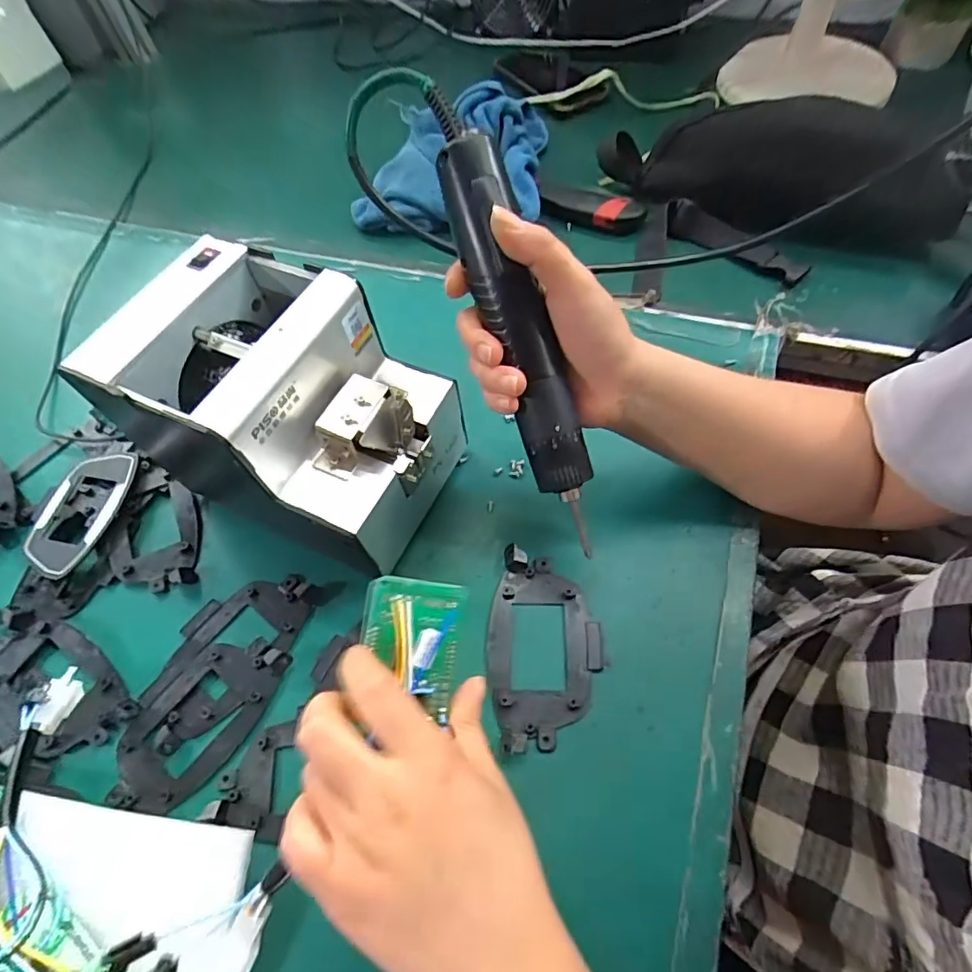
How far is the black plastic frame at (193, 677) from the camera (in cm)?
33.9
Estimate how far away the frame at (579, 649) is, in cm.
33.8
